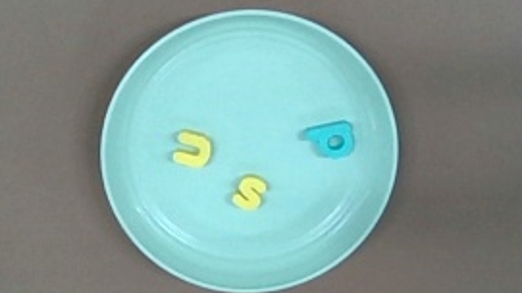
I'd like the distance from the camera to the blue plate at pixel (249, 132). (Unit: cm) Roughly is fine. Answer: 51 cm
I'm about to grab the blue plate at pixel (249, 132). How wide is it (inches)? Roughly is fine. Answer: 8 in
